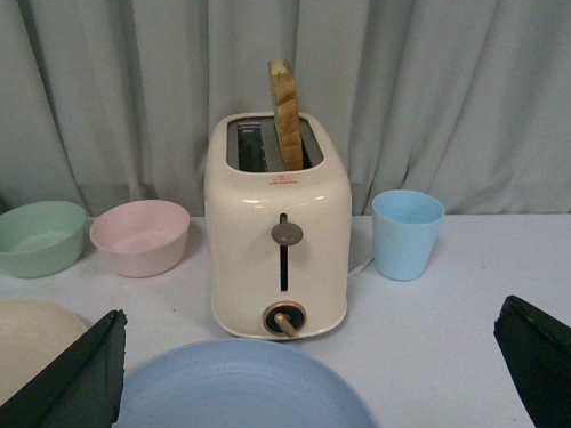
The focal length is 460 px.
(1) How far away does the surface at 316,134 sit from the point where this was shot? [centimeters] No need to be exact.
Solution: About 48 cm
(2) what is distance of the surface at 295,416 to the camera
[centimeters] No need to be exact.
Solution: About 36 cm
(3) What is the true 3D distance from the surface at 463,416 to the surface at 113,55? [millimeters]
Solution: About 493 mm
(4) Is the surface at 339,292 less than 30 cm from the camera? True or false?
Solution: False
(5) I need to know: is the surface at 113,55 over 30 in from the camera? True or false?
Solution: False
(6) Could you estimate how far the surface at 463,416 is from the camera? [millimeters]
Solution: About 379 mm
